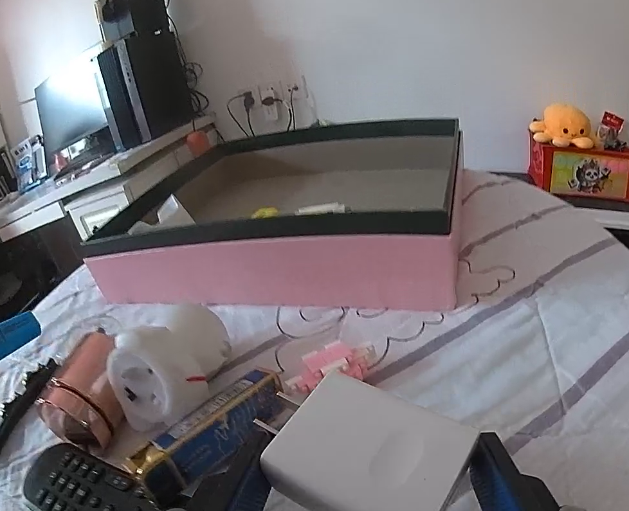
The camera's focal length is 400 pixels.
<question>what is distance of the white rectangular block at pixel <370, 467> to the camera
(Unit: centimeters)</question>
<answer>The camera is 8.9 cm from the white rectangular block at pixel <370, 467>.</answer>
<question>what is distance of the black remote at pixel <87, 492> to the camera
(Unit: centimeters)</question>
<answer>The camera is 13.3 cm from the black remote at pixel <87, 492>.</answer>
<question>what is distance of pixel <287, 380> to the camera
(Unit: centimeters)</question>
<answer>The camera is 18.2 cm from pixel <287, 380>.</answer>
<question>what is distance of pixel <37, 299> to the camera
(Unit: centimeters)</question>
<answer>The camera is 157.6 cm from pixel <37, 299>.</answer>
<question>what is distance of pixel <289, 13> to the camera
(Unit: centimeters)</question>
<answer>The camera is 116.8 cm from pixel <289, 13>.</answer>
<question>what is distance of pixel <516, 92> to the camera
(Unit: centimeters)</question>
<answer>The camera is 109.2 cm from pixel <516, 92>.</answer>
